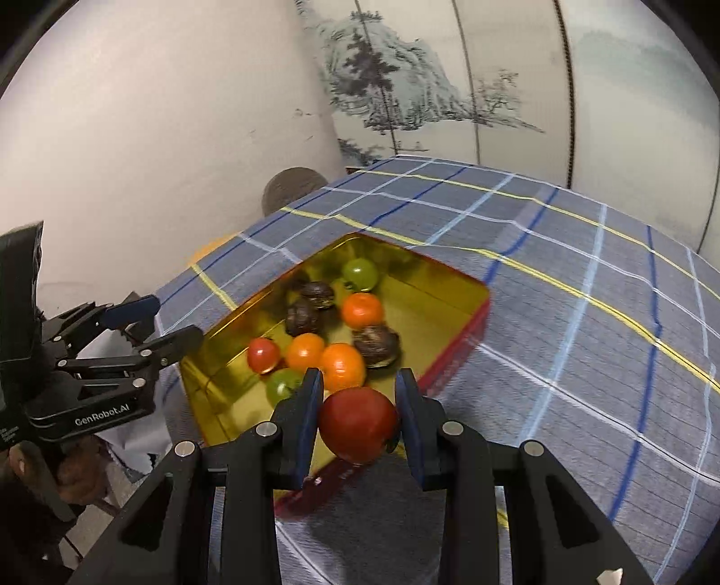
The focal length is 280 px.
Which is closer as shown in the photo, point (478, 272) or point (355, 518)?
point (355, 518)

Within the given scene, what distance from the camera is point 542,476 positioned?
4.9cm

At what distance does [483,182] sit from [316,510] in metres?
0.556

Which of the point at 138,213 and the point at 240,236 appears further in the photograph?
the point at 138,213

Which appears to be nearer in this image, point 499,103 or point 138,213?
point 499,103

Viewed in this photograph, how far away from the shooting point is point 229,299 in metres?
0.345

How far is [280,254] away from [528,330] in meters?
0.335

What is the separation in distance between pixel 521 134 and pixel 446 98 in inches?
16.05

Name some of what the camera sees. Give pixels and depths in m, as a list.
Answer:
- red tomato (358, 423): 0.092 m

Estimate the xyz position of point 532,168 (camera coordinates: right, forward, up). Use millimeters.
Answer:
(597, 726, 469)

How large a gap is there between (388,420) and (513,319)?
193 millimetres

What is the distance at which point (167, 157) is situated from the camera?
1065mm

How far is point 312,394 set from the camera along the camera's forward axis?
96 mm

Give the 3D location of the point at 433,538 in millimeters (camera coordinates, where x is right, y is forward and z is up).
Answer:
(47, 122, -146)

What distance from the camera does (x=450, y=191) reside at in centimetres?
44.6

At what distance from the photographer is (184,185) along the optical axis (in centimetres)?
121.0

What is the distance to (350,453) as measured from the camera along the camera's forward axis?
0.093m

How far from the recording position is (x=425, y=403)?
0.294 ft
